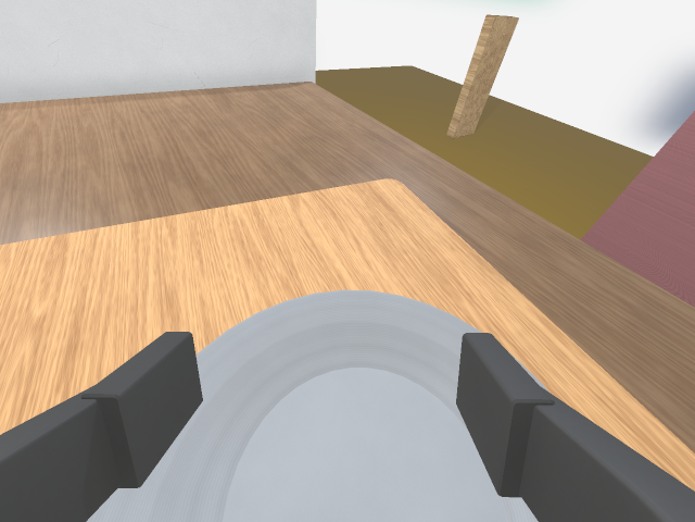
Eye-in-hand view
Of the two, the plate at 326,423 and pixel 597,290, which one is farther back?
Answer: I'd go with pixel 597,290.
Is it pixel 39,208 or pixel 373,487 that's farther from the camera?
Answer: My answer is pixel 39,208.
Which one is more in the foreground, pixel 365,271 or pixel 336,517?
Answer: pixel 336,517
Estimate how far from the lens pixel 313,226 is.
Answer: I'd estimate 0.302 meters.
